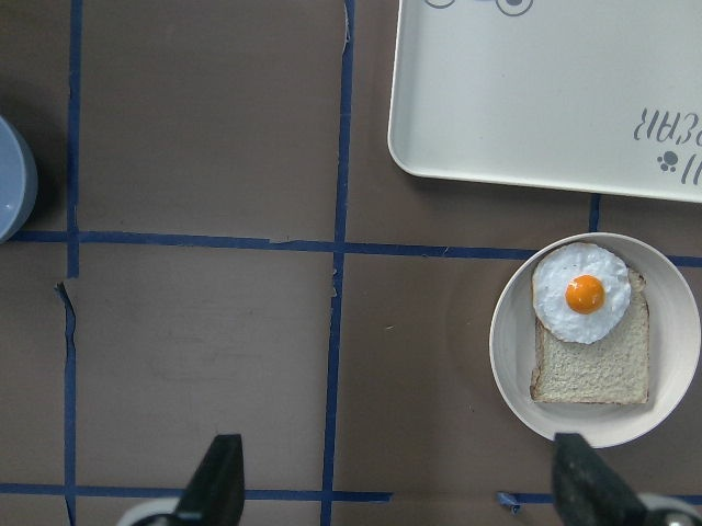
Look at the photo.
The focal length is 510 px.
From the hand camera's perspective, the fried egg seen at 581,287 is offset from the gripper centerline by 0.5 centimetres up.
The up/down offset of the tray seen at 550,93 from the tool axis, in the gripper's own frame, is 18.0 centimetres up.
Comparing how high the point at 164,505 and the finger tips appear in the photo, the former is lower.
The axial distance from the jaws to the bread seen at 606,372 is 30.5 centimetres.
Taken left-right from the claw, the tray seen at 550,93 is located 16.6 centimetres to the right.
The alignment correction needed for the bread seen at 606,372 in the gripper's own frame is 21.8 centimetres to the right and 7.6 centimetres down.
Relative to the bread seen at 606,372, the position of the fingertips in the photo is lower.
